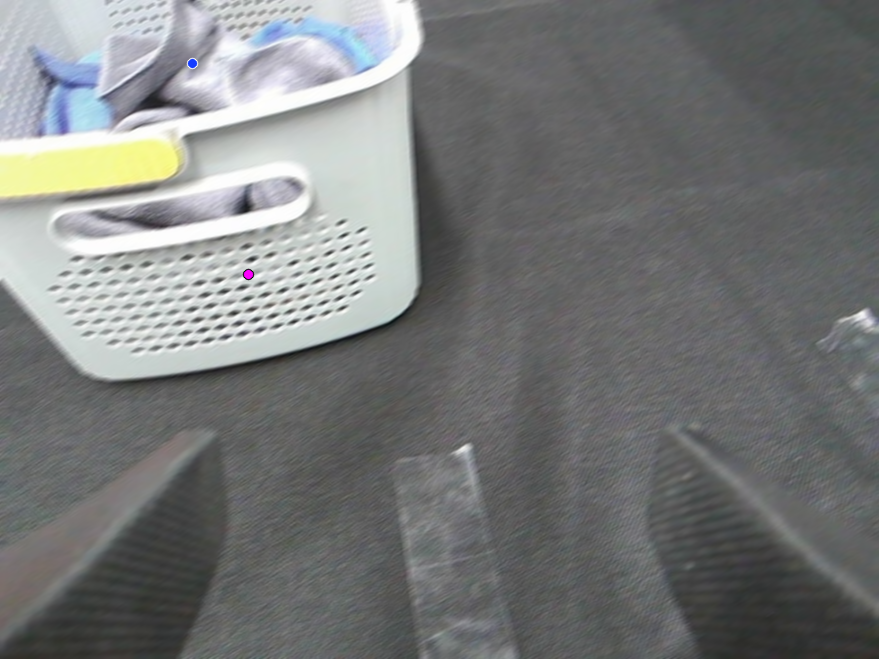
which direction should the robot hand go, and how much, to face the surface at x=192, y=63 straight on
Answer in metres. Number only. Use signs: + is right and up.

(-0.155, 0.058)

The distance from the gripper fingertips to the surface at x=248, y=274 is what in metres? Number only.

0.275

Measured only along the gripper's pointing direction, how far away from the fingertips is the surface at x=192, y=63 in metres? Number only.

0.375

